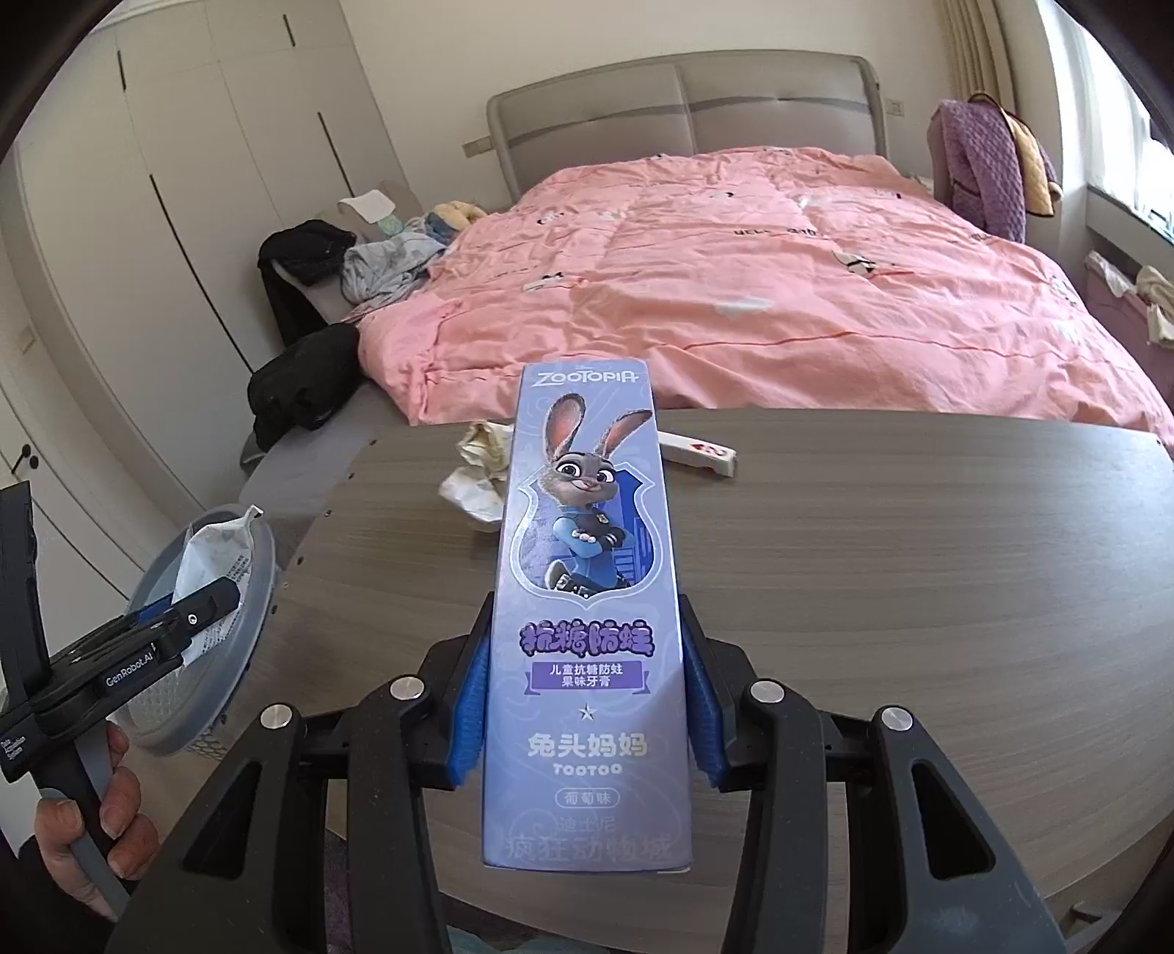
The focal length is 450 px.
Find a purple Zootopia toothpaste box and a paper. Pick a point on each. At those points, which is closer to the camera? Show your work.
Purple Zootopia toothpaste box: at (585, 726), depth ≈ 8.4 cm
Paper: at (373, 203), depth ≈ 155.9 cm
Comparison: 8.4 < 155.9
Closer to the camera: purple Zootopia toothpaste box
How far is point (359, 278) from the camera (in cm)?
140.2
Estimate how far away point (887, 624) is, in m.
0.17
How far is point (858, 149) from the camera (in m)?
1.29
